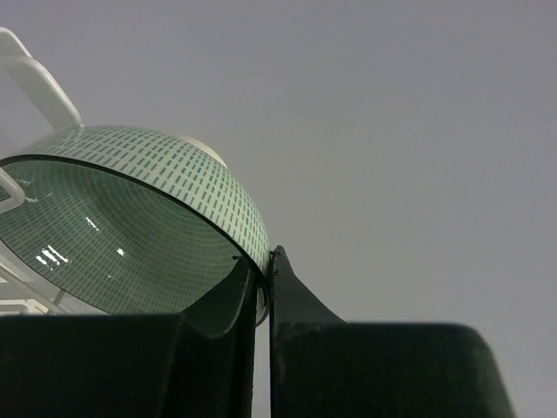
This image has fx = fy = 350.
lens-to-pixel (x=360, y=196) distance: 495 millimeters
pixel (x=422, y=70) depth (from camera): 441 millimeters
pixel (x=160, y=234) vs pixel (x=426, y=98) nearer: pixel (x=160, y=234)
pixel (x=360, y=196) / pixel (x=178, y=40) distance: 321 millimeters
